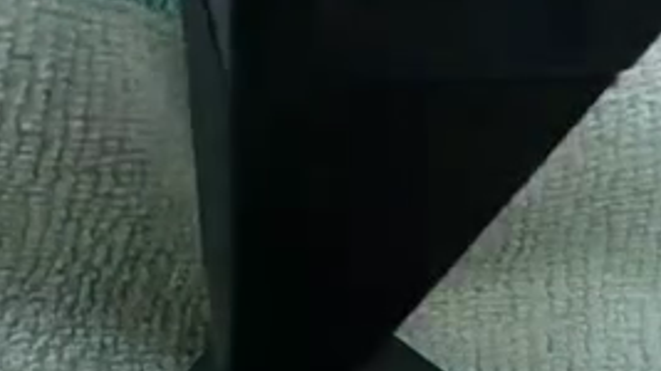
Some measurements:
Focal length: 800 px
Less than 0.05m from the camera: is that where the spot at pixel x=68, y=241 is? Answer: Nope
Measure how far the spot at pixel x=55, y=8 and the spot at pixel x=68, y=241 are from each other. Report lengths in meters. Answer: 0.031m
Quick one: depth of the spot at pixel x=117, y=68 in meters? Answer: 0.105m
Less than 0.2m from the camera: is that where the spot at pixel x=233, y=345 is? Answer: Yep
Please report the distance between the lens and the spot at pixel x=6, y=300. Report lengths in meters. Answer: 0.096m
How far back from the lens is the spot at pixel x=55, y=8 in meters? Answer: 0.103m
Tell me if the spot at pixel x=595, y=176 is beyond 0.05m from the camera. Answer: Yep
